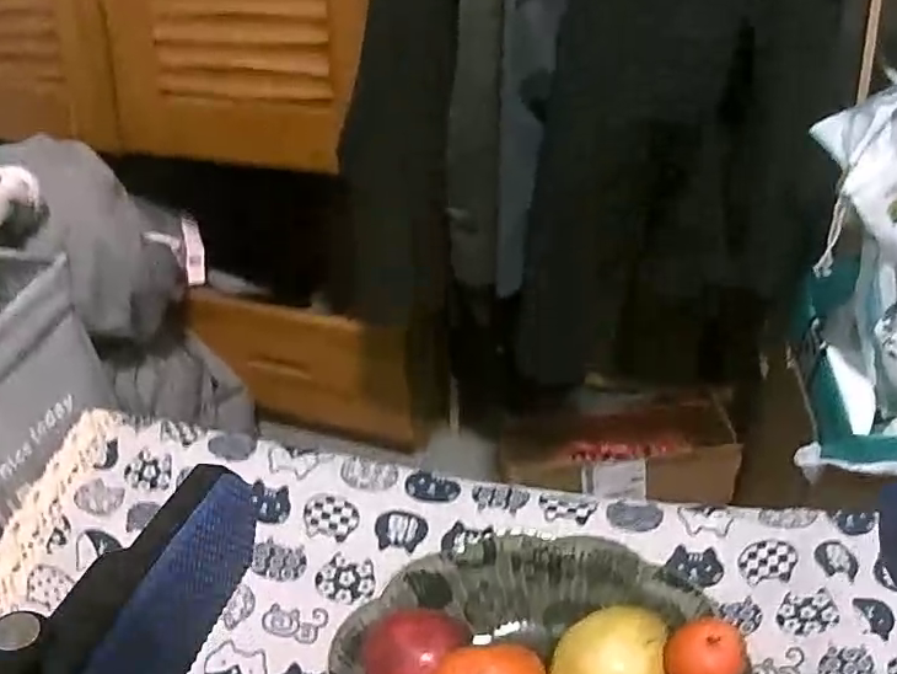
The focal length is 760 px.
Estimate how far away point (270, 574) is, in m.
0.46
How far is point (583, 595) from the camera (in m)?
0.47
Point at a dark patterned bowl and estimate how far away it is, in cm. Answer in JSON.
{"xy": [516, 589], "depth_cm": 46.7}
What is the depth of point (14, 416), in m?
0.46
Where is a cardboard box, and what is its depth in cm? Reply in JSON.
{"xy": [660, 450], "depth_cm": 88.5}
